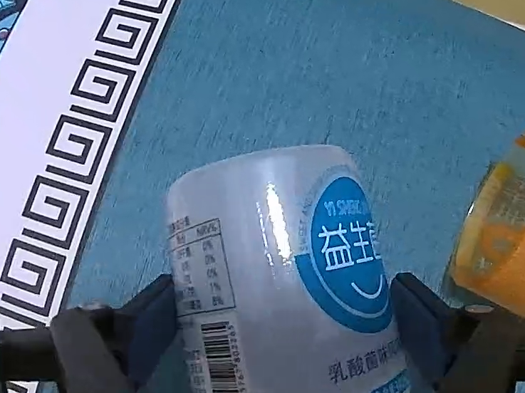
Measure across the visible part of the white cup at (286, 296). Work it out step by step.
Real size ≈ 5.4 cm
Edge pixels: (179, 314), (390, 279)
Apparent size = √((390 - 179)² + (314 - 279)²) = 214 px
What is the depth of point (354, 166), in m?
0.14
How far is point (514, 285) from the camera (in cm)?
14.8
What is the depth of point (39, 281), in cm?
17.2
